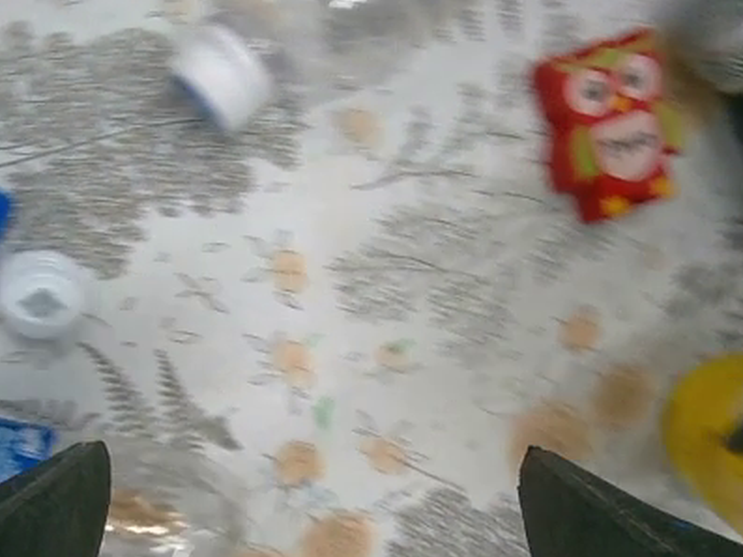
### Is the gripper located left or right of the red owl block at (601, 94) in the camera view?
left

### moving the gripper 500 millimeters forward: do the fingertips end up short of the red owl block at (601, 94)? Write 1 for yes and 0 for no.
0

